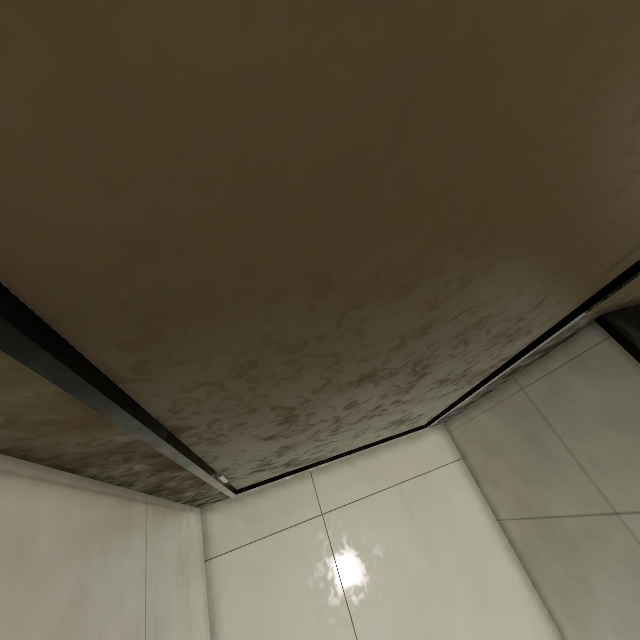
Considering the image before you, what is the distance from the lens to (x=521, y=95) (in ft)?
0.55

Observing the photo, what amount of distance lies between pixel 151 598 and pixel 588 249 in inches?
33.91

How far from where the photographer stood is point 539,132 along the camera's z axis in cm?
19.1

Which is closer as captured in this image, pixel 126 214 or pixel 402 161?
pixel 126 214

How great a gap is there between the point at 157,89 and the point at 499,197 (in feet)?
0.78

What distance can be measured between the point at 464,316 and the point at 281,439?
43.2cm

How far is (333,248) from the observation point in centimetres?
21.5

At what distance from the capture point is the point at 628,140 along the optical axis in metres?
0.22

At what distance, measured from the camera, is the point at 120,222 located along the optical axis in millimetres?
151

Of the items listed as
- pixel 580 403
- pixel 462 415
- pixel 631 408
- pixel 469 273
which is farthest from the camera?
pixel 462 415

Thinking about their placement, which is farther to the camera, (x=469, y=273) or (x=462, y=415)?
(x=462, y=415)

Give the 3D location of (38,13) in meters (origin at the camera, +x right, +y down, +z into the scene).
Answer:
(-0.090, -0.098, 0.092)

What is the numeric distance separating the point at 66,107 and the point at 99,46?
2.6 cm

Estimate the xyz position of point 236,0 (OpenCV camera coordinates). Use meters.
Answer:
(-0.030, -0.114, 0.103)

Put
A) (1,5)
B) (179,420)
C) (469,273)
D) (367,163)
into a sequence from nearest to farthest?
(1,5) < (367,163) < (469,273) < (179,420)

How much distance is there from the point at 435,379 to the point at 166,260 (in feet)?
1.91

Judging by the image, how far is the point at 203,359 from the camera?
0.28 meters

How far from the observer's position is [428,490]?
1028 mm

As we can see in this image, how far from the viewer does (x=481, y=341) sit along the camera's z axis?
510 mm

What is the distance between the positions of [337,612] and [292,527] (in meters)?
0.24

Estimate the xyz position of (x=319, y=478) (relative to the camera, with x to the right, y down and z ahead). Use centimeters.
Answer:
(-0.2, 55.9, 101.6)

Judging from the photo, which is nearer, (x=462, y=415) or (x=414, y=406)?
(x=414, y=406)

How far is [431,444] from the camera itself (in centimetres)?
112.4
